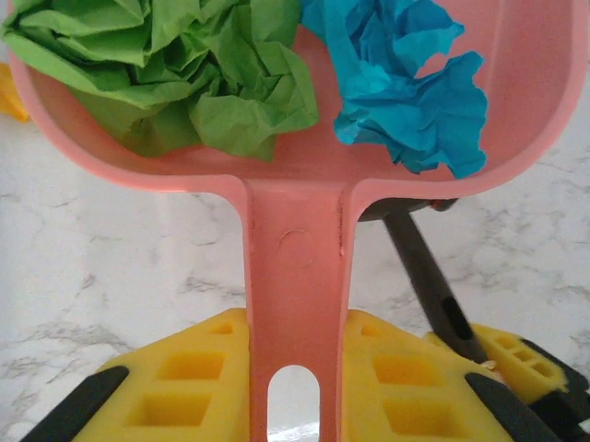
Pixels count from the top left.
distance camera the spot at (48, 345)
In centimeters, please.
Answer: 30 cm
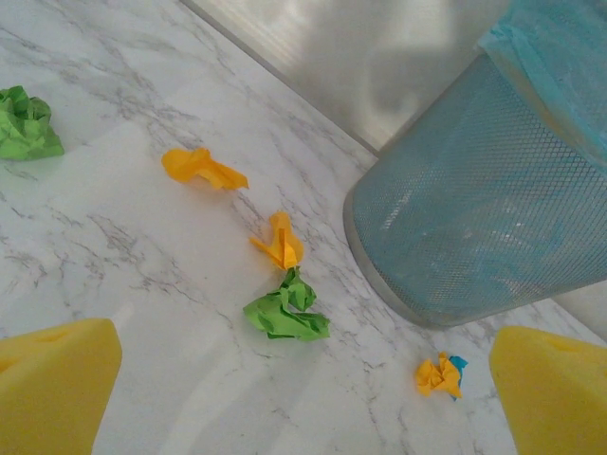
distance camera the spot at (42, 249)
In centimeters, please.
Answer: 24 cm
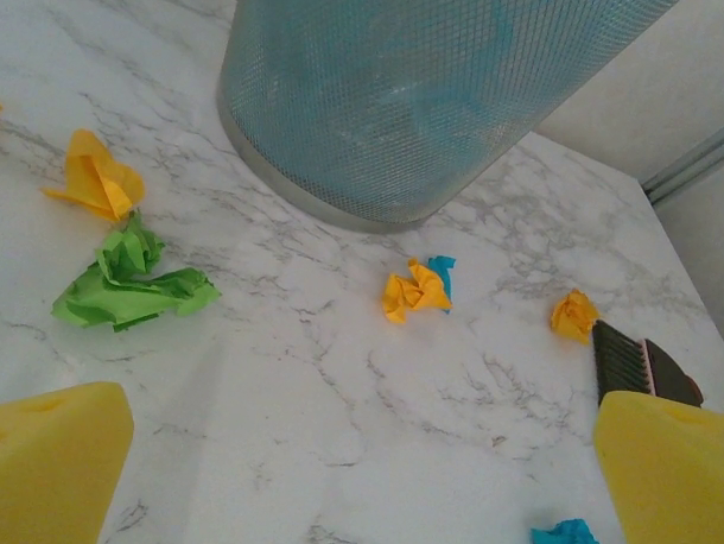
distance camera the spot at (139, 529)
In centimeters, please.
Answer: 20 cm
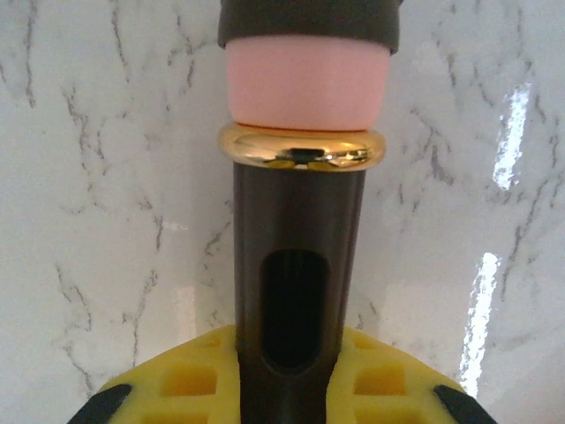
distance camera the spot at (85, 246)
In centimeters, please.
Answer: 9 cm
